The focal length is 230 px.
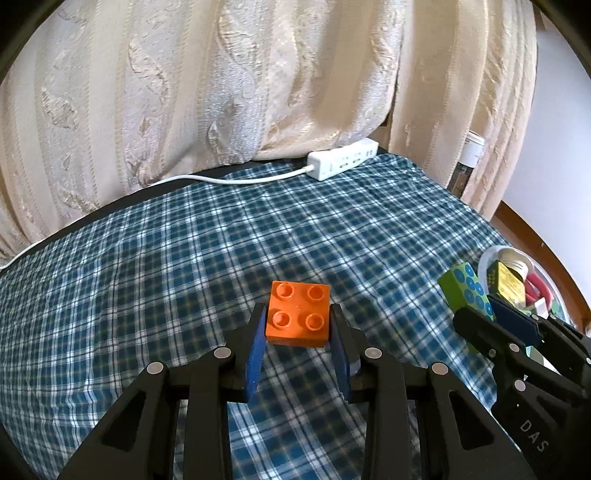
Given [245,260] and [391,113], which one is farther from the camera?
[391,113]

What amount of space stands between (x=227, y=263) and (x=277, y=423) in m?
0.168

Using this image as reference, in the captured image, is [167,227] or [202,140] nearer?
[167,227]

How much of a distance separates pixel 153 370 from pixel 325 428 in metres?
0.134

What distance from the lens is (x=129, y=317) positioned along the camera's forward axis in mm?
183

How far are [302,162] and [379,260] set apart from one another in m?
0.256

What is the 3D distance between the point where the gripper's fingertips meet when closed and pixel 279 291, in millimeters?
21

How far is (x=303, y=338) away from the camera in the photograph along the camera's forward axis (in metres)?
0.103

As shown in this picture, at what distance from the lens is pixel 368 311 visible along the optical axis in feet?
0.666

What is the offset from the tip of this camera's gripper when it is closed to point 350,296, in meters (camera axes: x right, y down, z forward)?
(0.053, 0.010, 0.086)

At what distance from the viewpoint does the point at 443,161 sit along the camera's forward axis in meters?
0.469

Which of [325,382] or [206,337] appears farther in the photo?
[206,337]

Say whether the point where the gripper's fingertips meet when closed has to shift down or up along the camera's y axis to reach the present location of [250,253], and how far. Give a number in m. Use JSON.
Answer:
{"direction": "up", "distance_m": 0.031}

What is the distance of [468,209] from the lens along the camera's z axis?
1.118 ft

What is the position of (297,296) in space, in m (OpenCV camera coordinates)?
(0.001, 0.024, 0.115)

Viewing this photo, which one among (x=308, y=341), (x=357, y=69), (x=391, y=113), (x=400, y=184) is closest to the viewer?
(x=308, y=341)

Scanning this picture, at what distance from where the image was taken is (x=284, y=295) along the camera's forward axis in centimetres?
11.6

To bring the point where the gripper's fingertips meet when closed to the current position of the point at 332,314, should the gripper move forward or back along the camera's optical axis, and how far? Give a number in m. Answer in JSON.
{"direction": "back", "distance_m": 0.020}

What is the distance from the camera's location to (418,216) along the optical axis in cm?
31.3

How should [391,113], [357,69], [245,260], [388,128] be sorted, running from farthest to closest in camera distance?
1. [388,128]
2. [391,113]
3. [357,69]
4. [245,260]

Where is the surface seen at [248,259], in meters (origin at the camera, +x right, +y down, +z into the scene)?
(-0.052, 0.009, 0.247)

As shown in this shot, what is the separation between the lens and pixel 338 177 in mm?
384

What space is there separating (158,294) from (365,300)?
0.702ft

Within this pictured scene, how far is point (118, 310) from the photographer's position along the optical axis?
0.608 ft

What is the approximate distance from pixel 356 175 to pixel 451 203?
191mm

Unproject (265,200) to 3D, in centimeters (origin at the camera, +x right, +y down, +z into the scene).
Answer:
(-4.5, -7.3, 32.4)

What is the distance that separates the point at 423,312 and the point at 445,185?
48.2 cm
